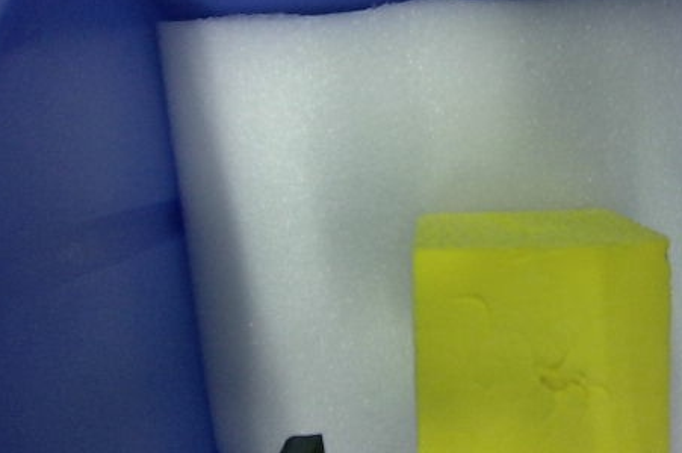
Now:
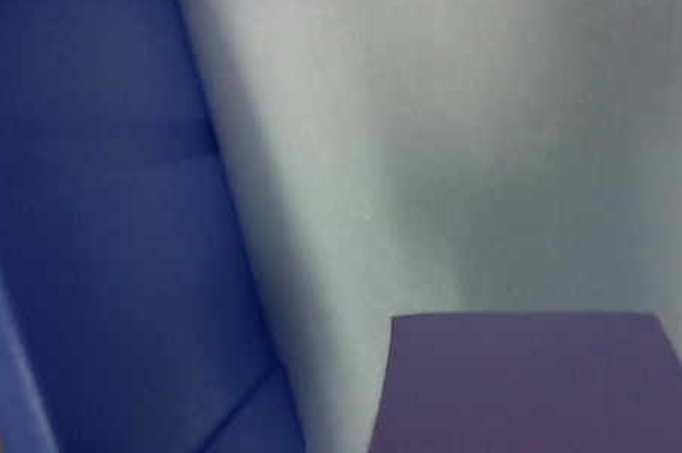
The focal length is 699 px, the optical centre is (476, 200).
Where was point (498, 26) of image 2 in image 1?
[494, 141]
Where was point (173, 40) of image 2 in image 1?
[154, 120]
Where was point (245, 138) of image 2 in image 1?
[218, 225]
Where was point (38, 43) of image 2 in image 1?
[14, 145]
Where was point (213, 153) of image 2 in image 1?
[183, 238]
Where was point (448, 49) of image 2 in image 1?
[440, 158]
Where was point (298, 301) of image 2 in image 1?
[254, 398]
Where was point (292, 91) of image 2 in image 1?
[274, 182]
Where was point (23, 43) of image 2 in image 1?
out of view
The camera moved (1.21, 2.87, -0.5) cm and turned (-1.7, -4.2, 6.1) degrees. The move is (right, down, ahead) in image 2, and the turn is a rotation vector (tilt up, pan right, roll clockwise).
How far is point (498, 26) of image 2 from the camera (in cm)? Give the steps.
Match in image 1: (494, 141)
Lens distortion: small
Without the rotation = (494, 141) rotated by (1.7, 4.2, -6.1) degrees = (538, 115)
Disparity in y = 115 - 26 = 89 px
Pixels from centre = 115 - 200 = -85 px
Depth = (focal length × move down - pixels from centre × move ahead) / disparity = (699 × 2.87 - (-85) × (-0.5)) / 89 = (2006.13 - 42.5) / 89 = 1963.63 / 89 = 22.1 cm
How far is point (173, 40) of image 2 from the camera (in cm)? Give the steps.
Match in image 1: (154, 120)
Lens distortion: small
Without the rotation = (154, 120) rotated by (1.7, 4.2, -6.1) degrees = (206, 133)
Disparity in y = 133 - 40 = 93 px
Pixels from centre = 133 - 200 = -67 px
Depth = (focal length × move down - pixels from centre × move ahead) / disparity = (699 × 2.87 - (-67) × (-0.5)) / 93 = (2006.13 - 33.5) / 93 = 1972.63 / 93 = 21.2 cm
